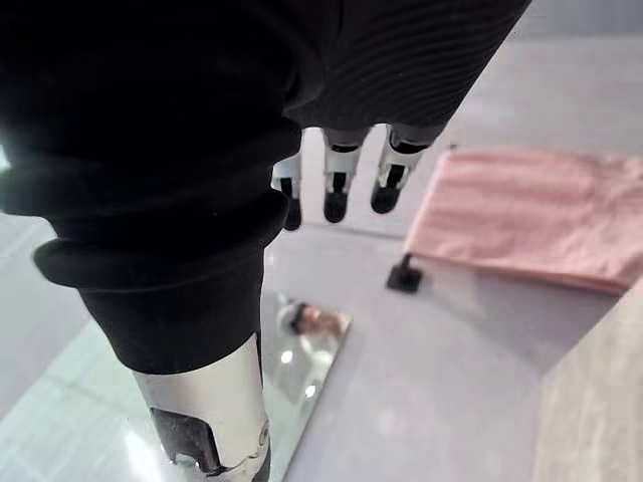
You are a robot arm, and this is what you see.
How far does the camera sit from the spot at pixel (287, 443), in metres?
Approximately 0.512 m.
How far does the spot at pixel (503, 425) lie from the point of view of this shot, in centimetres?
Approximately 45.5 cm.
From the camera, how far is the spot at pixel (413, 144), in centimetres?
Approximately 12.0 cm.
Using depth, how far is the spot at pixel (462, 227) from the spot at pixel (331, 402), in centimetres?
Approximately 44.3 cm.
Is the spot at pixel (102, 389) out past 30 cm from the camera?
Yep.
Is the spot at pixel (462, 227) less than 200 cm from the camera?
Yep.
